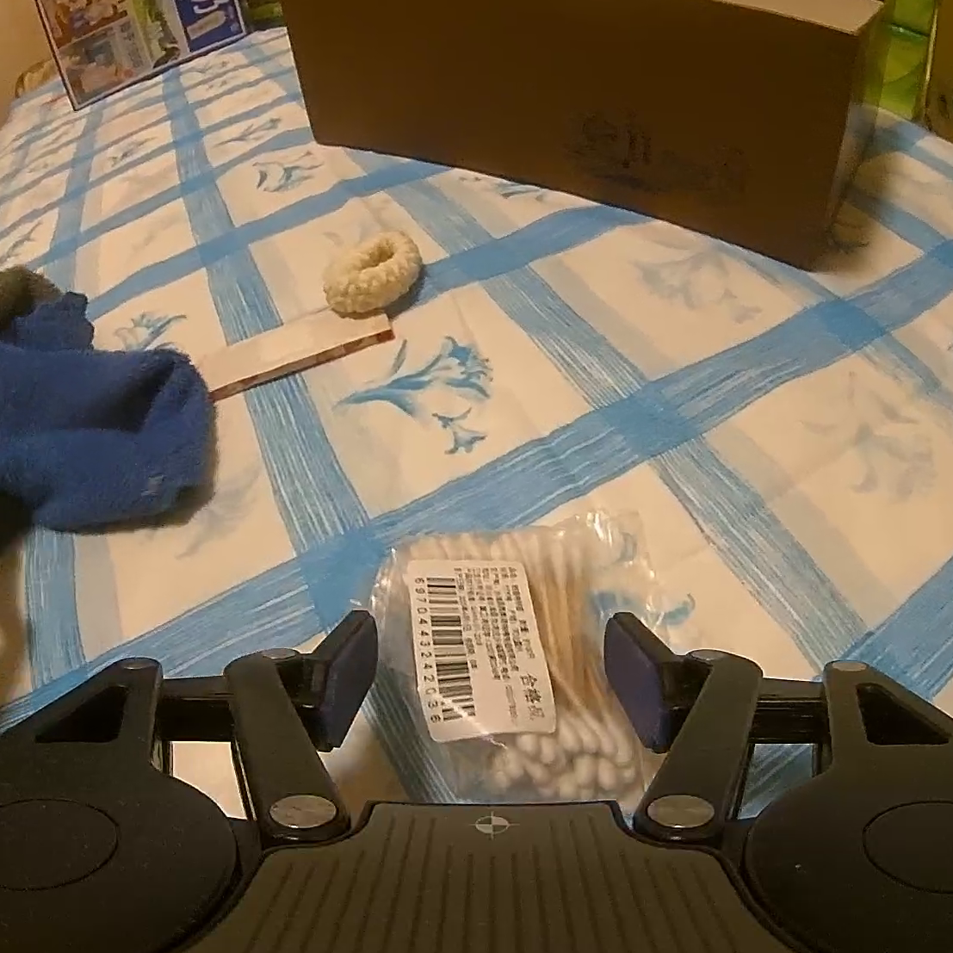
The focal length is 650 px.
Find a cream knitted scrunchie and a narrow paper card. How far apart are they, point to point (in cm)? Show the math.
Cream knitted scrunchie: pixel (373, 274), depth ~ 25.9 cm
Narrow paper card: pixel (293, 355), depth ~ 25.5 cm
Difference in the image plane ~ 4.7 cm
Depth difference = 25.9 - 25.5 = 0.4 cm
Distance = sqrt(difference in the image plane**2 + depth difference**2) = sqrt(4.7**2 + 0.4**2) = 4.7 cm
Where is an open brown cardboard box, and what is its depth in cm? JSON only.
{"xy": [579, 84], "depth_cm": 26.4}
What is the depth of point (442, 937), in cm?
4.1
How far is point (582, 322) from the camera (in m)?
0.25
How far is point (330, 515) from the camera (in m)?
0.21
